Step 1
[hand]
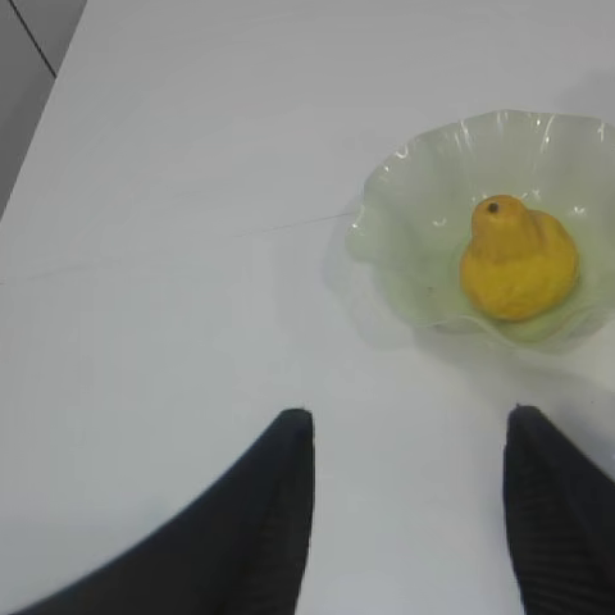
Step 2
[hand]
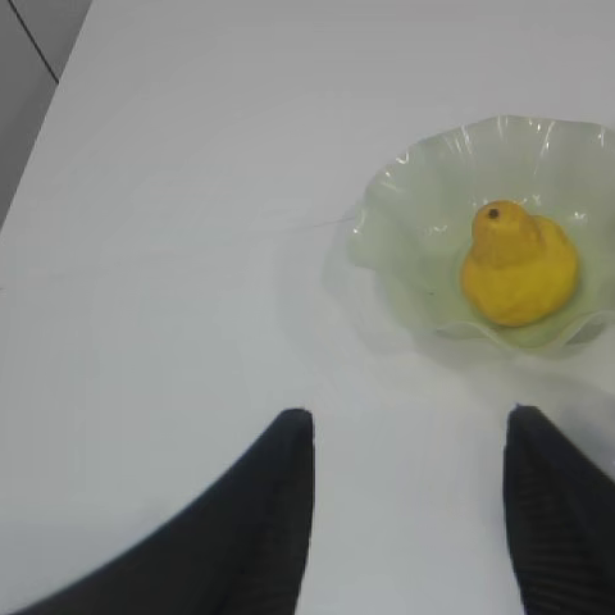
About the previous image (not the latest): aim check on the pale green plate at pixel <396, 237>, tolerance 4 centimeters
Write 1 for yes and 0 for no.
0

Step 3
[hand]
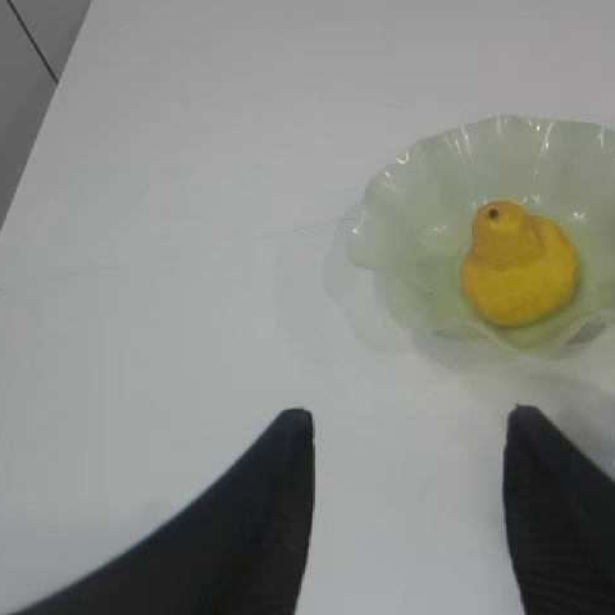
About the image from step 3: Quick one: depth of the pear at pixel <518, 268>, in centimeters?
About 37.6 centimeters.

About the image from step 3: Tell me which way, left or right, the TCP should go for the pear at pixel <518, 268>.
Right, no doubt.

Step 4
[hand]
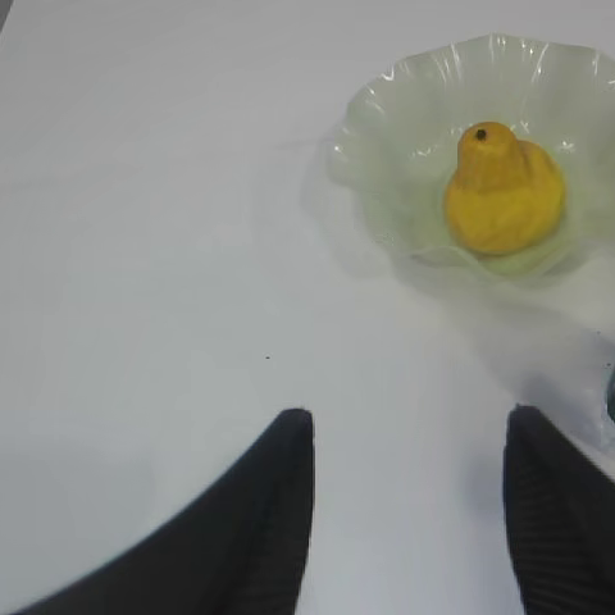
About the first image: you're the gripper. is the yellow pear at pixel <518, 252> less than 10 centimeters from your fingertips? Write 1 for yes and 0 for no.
0

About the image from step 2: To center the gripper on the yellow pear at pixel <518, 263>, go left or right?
The answer is right.

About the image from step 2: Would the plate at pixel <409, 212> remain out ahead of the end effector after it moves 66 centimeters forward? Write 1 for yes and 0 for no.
0

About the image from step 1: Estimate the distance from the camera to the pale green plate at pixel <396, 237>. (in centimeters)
It's about 45.0 centimeters away.

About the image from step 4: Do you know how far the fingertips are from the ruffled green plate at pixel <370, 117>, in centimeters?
34.8 centimeters.

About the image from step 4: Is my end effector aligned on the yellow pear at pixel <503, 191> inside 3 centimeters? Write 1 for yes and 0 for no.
0

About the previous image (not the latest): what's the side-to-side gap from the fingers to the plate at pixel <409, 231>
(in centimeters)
Should be 0.4 centimeters right.

